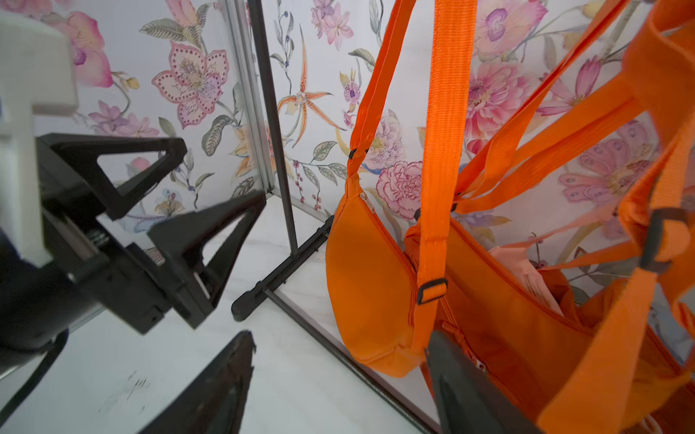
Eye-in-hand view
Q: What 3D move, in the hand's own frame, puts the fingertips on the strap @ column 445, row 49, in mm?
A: That's 67 mm right, 104 mm up and 121 mm forward.
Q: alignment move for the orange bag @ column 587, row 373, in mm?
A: 146 mm right and 58 mm down should do it.
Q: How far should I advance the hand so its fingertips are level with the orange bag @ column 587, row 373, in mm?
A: 26 mm more.
